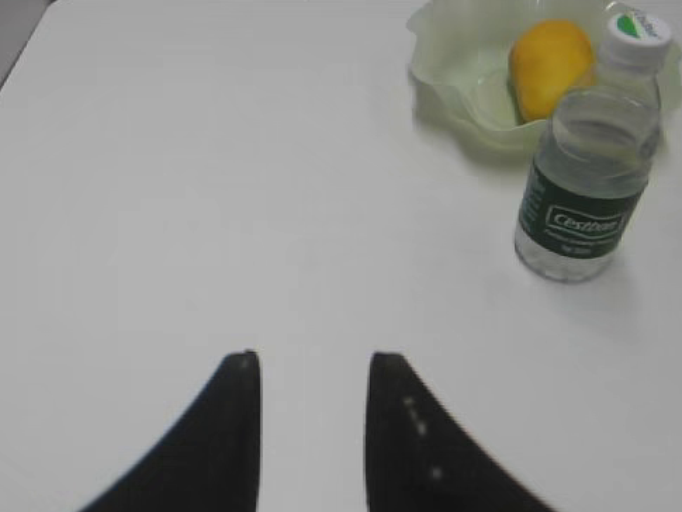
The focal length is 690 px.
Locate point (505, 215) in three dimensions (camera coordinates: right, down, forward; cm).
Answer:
(11.6, -2.9, 49.5)

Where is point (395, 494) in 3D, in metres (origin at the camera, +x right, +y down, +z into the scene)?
(0.007, 0.031, 0.094)

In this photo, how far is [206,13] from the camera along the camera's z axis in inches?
26.25

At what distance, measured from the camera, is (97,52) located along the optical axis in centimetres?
61.8

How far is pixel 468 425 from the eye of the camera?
38.9 centimetres

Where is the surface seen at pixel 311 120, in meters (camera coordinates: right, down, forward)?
(-0.024, -0.111, 0.561)

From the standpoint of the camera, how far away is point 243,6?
2.218ft

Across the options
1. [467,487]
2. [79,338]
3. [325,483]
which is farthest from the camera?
[79,338]

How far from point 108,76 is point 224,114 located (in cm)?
12.0

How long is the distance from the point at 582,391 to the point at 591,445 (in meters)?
0.032

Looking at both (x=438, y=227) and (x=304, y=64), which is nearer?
(x=438, y=227)

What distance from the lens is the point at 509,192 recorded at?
0.511 metres

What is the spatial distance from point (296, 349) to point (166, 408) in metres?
0.082

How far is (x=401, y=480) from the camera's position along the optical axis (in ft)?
0.295

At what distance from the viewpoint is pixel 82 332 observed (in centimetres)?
41.9

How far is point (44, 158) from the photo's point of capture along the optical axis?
0.522 meters

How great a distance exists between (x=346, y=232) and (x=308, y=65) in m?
0.205

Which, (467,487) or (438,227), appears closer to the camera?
(467,487)

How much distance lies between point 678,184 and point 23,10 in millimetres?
572

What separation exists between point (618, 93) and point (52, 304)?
0.351 meters

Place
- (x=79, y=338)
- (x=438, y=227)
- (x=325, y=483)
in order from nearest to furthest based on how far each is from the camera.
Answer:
(x=325, y=483) < (x=79, y=338) < (x=438, y=227)

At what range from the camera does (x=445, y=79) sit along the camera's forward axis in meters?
0.586

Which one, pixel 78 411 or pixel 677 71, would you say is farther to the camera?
pixel 677 71
